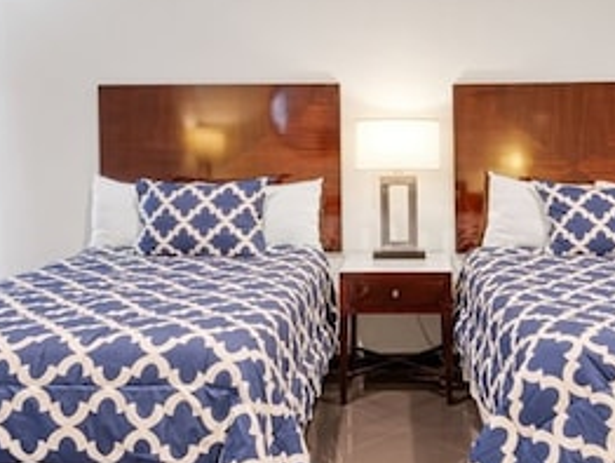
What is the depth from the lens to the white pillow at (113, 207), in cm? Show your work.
Opposite edges: (105, 176), (105, 248)
Real span across the line of sight ~ 36.6 cm
Span in the image = 248 - 176 = 72 px
Focal length ~ 750 px
Depth = focal length * real span / span in the image = 750 * 36.6 / 72 = 381.2 cm
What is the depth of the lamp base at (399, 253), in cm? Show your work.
Opposite edges: (373, 252), (426, 253)
Real span across the line of sight ~ 26.9 cm
Span in the image = sqrt((426 - 373)**2 + (253 - 252)**2) = 53 px
Depth = focal length * real span / span in the image = 750 * 26.9 / 53 = 380.7 cm
